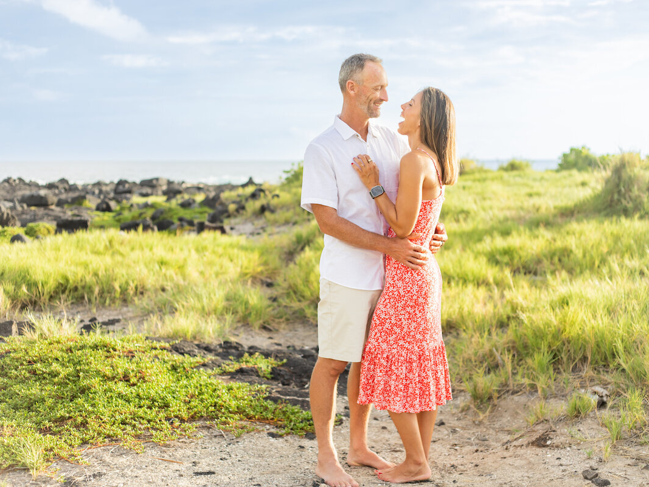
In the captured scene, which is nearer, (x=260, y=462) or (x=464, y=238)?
(x=260, y=462)

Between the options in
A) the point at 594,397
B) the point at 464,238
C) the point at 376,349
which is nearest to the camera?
the point at 376,349

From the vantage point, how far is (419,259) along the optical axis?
10.4 feet

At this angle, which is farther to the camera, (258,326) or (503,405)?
(258,326)

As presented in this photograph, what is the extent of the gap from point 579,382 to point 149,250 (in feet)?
22.1

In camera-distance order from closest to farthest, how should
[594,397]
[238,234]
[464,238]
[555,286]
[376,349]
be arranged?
1. [376,349]
2. [594,397]
3. [555,286]
4. [464,238]
5. [238,234]

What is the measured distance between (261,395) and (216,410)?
1.60ft

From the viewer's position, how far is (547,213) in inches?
433

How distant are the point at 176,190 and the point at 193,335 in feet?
70.6

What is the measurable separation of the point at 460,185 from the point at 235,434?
14312 mm

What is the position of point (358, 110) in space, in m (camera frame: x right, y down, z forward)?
(0.21, -0.83, 3.35)

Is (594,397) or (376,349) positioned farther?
(594,397)

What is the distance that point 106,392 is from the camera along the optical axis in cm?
394

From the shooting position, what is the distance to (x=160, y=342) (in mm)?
5125

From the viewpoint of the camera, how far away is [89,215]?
52.9ft

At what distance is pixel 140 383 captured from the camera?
411 cm

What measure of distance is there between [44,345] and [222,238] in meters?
6.34

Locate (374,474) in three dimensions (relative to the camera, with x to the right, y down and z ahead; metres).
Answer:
(0.32, 1.49, 3.48)

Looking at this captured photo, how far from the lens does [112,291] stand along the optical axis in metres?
6.95

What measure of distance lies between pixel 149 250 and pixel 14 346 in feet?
14.7

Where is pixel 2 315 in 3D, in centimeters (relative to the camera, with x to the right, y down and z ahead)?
(-349, 78, 581)

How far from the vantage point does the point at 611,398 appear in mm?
3911

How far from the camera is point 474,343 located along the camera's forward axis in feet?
17.1
